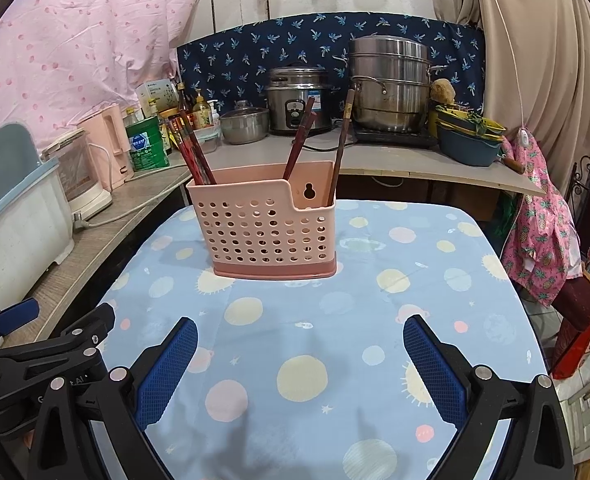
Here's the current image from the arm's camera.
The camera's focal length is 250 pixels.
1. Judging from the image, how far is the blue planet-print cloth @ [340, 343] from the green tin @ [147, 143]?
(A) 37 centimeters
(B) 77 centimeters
B
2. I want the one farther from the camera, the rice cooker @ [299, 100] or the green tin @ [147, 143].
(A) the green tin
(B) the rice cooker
B
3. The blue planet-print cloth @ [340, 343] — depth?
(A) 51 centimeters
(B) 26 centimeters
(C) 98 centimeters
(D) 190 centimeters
B
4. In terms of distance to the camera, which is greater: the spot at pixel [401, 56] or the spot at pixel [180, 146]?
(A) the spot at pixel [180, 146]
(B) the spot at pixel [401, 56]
B
